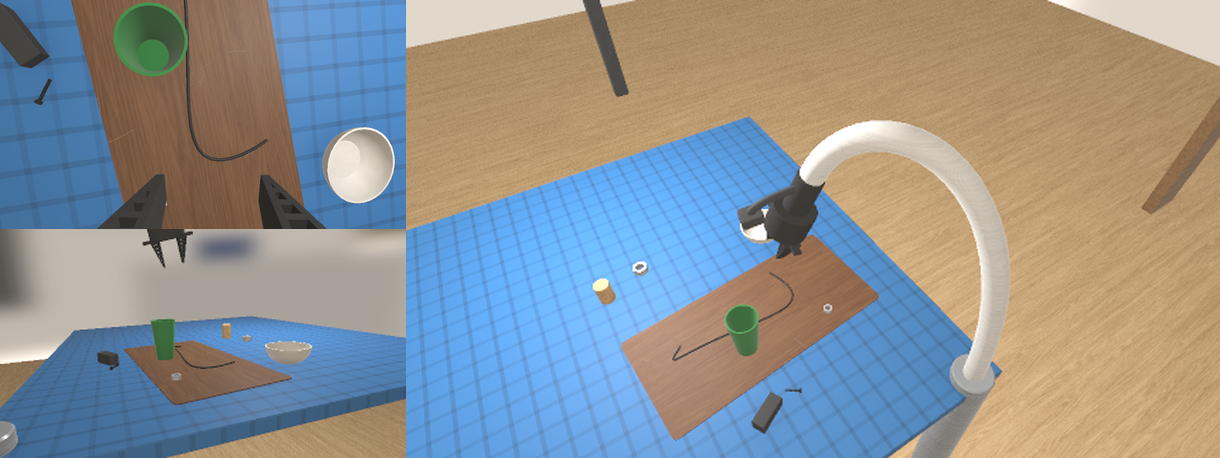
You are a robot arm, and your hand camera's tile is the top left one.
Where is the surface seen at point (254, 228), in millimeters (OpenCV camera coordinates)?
(82, 179, 408)

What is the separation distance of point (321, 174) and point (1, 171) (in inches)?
18.35

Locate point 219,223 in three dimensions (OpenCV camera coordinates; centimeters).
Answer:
(2.6, 16.5, 39.7)

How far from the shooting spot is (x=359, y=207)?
0.442m

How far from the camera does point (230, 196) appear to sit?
1.301 feet

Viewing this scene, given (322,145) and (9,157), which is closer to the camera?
(9,157)

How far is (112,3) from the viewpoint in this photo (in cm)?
34.4

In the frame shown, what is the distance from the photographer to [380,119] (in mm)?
435

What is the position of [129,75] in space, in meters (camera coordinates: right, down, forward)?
(-0.101, -0.053, 0.356)

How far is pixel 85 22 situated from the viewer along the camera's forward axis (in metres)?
0.340

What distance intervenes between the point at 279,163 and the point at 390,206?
230 millimetres

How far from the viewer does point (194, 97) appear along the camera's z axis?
374 mm

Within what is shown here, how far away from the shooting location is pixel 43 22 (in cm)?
33.4

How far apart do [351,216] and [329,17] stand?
334mm

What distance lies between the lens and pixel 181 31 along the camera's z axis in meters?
0.260

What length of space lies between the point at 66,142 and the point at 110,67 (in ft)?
0.385

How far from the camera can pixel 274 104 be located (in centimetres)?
39.6

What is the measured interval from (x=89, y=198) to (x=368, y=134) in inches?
16.89

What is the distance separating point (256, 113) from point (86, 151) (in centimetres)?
24.9
